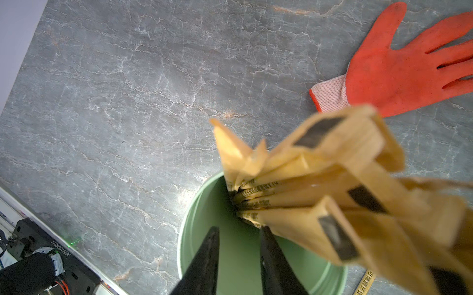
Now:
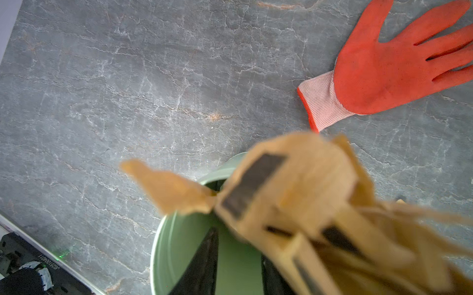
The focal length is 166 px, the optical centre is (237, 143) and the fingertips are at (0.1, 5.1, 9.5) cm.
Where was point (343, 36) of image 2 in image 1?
[356, 42]
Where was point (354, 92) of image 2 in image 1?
[366, 96]
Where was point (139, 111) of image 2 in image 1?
[155, 106]
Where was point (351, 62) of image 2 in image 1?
[364, 67]
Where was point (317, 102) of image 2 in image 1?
[329, 104]
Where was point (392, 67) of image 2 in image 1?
[403, 74]
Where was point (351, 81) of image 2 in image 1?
[363, 85]
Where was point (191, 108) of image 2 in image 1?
[205, 105]
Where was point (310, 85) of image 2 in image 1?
[322, 88]
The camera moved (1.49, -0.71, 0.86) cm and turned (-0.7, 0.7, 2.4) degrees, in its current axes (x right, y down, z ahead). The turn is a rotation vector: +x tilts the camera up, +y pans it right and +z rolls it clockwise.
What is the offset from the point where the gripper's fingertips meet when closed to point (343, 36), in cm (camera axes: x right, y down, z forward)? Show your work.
Match in image 1: (356, 42)
Lens distortion: small
Corrected for the turn = (356, 42) rotated by (0.7, -0.7, -2.4) degrees = (350, 35)
Shift in x = 350 - 343 = 7 px, too small to triangulate
Depth by eye ≈ 22.5 cm
Right of the camera ≈ 14.4 cm
Down from the camera ≈ -13.5 cm
From the fingertips = (right, down, depth) - fingertips = (14.4, -13.5, 22.5) - (0.1, 5.1, 9.5) = (14.3, -18.6, 13.0) cm
Between the fingers? no
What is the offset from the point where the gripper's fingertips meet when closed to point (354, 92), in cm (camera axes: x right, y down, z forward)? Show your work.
Match in image 1: (366, 96)
Lens distortion: small
Corrected for the turn = (366, 96) rotated by (0.7, -0.7, -2.4) degrees = (361, 89)
Shift in x = 361 - 354 = 7 px, too small to triangulate
Depth by eye ≈ 21.6 cm
Right of the camera ≈ 15.3 cm
Down from the camera ≈ -6.2 cm
From the fingertips = (right, down, depth) - fingertips = (15.3, -6.2, 21.6) - (0.1, 5.1, 9.5) = (15.2, -11.3, 12.1) cm
Between the fingers? no
